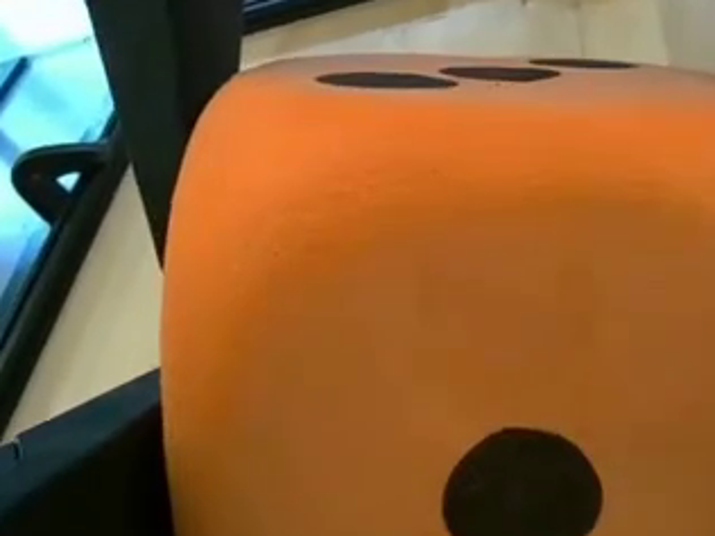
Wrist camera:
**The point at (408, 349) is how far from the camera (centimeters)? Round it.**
The point at (408, 349) sits about 7 cm away.

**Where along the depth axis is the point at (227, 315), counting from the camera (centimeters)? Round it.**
7 cm or so.

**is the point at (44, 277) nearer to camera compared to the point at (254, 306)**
no

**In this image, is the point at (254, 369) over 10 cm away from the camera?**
no

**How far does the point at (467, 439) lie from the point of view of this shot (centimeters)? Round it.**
7 cm.

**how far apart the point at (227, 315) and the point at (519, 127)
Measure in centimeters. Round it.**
About 3 cm.

